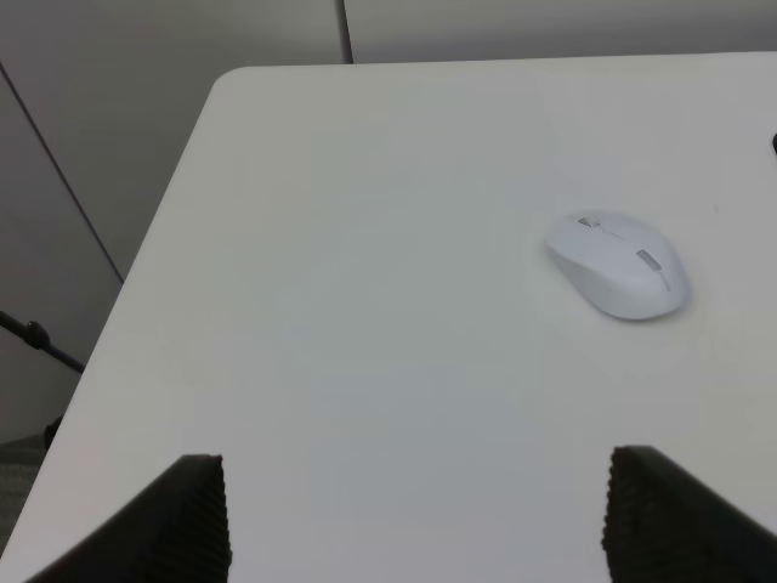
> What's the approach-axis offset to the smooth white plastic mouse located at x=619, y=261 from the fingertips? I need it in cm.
31.9
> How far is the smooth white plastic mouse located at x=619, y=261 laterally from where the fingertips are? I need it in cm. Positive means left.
-13.5
